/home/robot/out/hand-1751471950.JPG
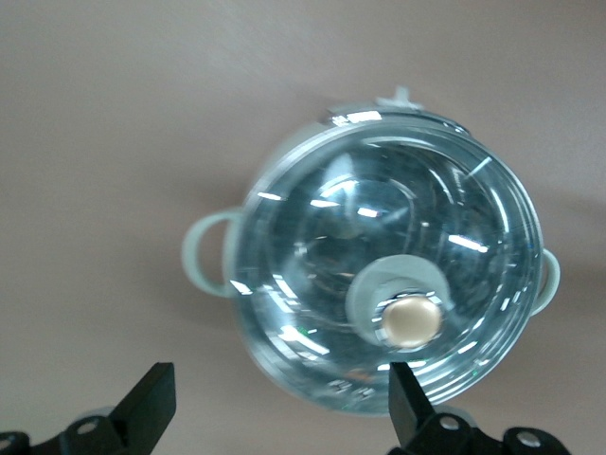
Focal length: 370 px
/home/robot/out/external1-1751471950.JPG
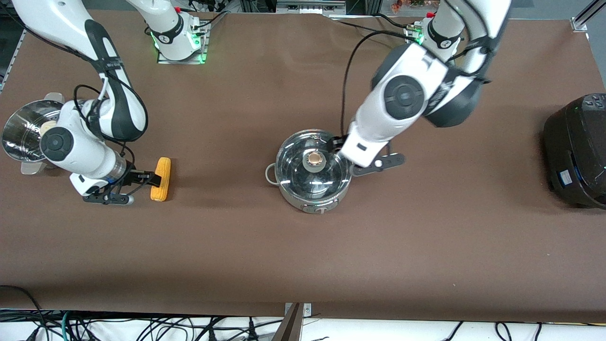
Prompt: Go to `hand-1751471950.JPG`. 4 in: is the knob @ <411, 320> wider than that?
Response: no

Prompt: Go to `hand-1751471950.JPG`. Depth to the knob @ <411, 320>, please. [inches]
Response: 9 in

